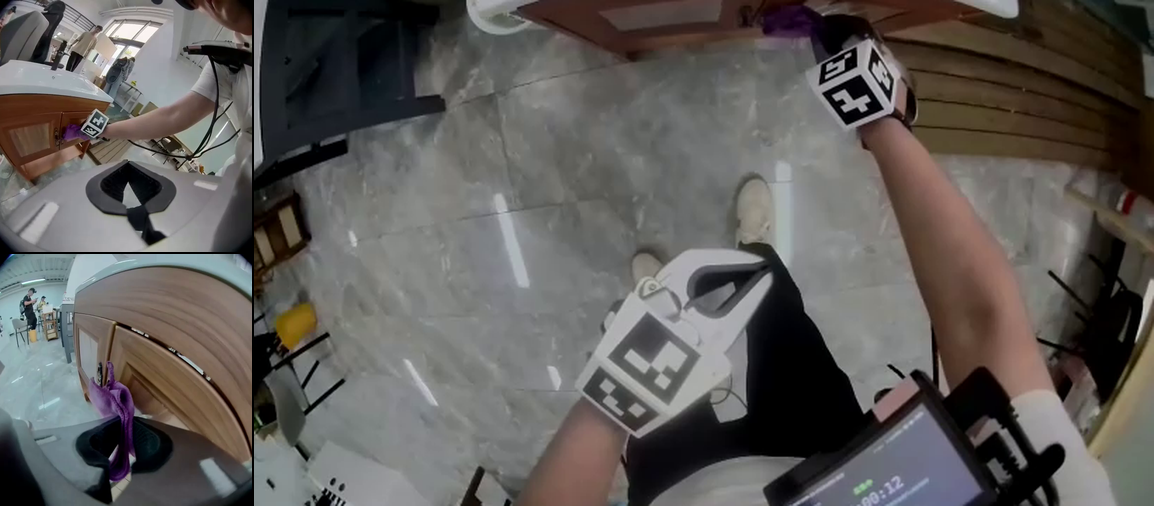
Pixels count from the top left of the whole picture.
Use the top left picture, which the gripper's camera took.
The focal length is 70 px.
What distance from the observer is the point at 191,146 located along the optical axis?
83.74 inches

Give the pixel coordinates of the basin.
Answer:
(33, 81)

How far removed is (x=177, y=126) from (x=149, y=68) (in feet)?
9.658

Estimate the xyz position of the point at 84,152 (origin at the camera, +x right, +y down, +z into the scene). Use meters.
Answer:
(-0.484, 0.311, 0.789)

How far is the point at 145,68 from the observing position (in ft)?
7.362

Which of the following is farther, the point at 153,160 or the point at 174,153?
the point at 174,153

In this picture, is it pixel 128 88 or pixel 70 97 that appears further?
pixel 128 88

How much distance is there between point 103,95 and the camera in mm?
445

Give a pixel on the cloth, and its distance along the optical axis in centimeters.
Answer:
[72, 132], 34.3 centimeters

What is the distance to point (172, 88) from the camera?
2.098 m

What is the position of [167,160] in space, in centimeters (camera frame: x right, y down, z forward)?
(142.2, 117.1, 219.1)

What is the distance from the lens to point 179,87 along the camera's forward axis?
6.539 feet

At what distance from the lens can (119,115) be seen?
2.055m

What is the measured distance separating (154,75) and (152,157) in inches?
105.56

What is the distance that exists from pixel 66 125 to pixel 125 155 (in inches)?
49.15

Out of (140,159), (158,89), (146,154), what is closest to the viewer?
(140,159)

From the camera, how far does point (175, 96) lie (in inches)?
83.09

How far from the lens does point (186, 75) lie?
1.787m

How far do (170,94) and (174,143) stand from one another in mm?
1617
